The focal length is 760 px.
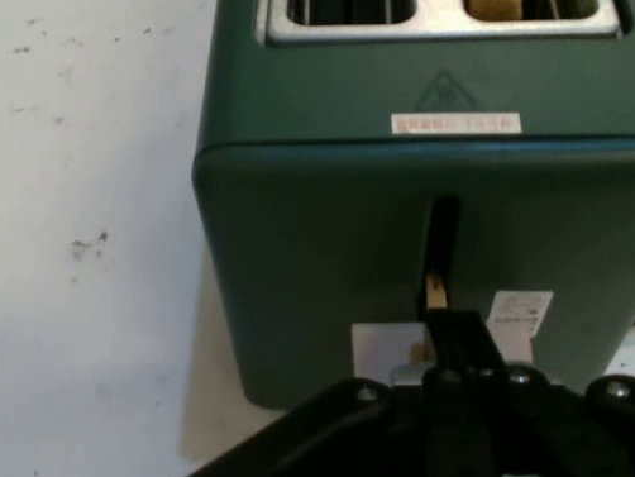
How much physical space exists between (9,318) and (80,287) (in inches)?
1.25

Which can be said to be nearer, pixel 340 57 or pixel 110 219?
pixel 340 57

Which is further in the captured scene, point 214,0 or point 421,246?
point 214,0

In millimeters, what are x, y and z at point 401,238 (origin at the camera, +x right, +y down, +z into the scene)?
(22, 0, 199)

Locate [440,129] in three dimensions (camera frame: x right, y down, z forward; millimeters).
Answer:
(29, -26, 181)

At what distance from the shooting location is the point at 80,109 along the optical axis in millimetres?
406

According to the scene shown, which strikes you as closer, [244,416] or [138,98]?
[244,416]

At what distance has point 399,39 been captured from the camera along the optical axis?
0.197m

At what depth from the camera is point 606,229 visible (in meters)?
0.196

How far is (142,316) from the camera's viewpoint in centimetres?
33.4

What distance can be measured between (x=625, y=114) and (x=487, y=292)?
64 millimetres

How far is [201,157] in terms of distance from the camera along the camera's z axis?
18.5 centimetres

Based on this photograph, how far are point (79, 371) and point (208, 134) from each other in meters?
0.172

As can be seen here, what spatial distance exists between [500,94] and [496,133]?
0.040 feet

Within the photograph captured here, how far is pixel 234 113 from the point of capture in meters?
0.188

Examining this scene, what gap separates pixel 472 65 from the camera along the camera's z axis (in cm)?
19.1

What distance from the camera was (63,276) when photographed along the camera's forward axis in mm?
348

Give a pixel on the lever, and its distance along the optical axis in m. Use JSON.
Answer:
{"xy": [434, 292], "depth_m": 0.211}
